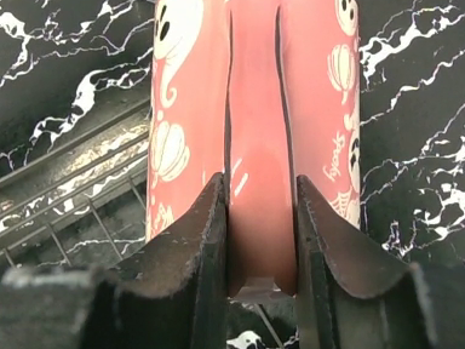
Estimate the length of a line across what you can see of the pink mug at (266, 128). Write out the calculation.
Real size ≈ 7.5 cm
Opposite edges: (151, 128), (359, 128)
Apparent size = 359 - 151 = 208 px
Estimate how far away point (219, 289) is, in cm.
10.7
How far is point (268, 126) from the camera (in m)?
0.13
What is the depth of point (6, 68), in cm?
35.4
